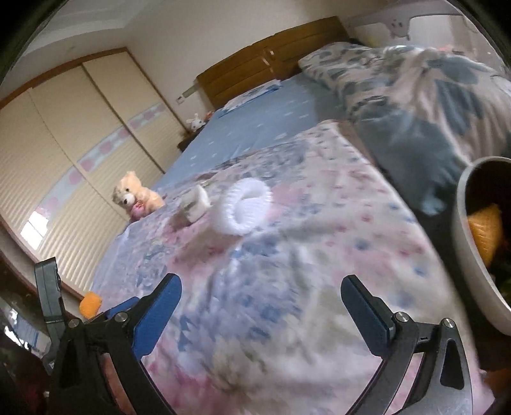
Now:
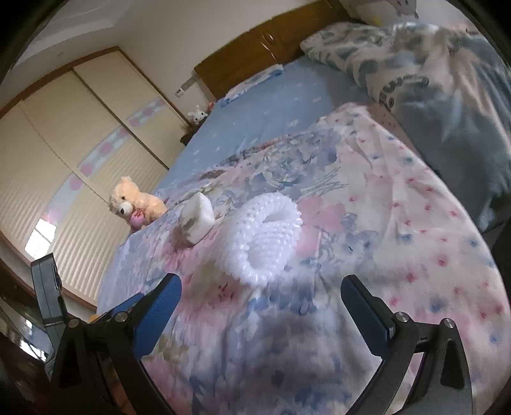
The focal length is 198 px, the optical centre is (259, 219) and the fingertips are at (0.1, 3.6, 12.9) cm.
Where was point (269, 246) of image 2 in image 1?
[249, 210]
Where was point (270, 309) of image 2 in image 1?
[246, 255]
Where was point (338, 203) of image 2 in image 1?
[299, 188]
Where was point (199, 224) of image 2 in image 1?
[198, 206]
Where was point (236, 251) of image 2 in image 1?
[225, 213]
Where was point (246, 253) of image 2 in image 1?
[232, 215]
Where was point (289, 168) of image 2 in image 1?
[269, 168]
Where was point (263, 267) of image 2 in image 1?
[243, 222]
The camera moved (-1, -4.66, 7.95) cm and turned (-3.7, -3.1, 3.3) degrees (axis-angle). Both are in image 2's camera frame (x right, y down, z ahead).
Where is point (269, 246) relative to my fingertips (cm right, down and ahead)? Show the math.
In image 1: (249, 210)
Lens distortion: small
Corrected for the turn = (249, 210) rotated by (3.7, 3.1, -3.3) degrees = (259, 197)
Disparity in y = 197 - 246 = -49 px
Pixels from centre = 197 - 219 = -22 px
Depth = (focal length × move down - pixels from centre × move ahead) / disparity = (198 × (-4.66) - (-22) × 7.95) / (-49) = (-922.68 - (-174.9)) / (-49) = -747.78 / (-49) = 15.3 cm
Right of the camera = (x - centre x) × depth / focal length = (269 - 259) × 15.3 / 198 = 0.8 cm
Down from the camera = (y - centre y) × depth / focal length = (246 - 219) × 15.3 / 198 = 2.1 cm
Offset = (right, down, depth) - fingertips = (0.8, 2.1, 15.3) - (0.1, 3.6, 12.9) = (0.7, -1.5, 2.4) cm
Is that point where the fingertips would close? no
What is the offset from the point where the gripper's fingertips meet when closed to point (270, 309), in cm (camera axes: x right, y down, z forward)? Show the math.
In image 1: (246, 255)
Lens distortion: too large to triangulate
Depth by eye ≈ 15.2 cm
Right of the camera ≈ 0.9 cm
Down from the camera ≈ 7.5 cm
Offset = (right, down, depth) - fingertips = (0.9, 7.5, 15.2) - (0.1, 3.6, 12.9) = (0.8, 3.9, 2.3) cm
Is that point where the fingertips would close? no
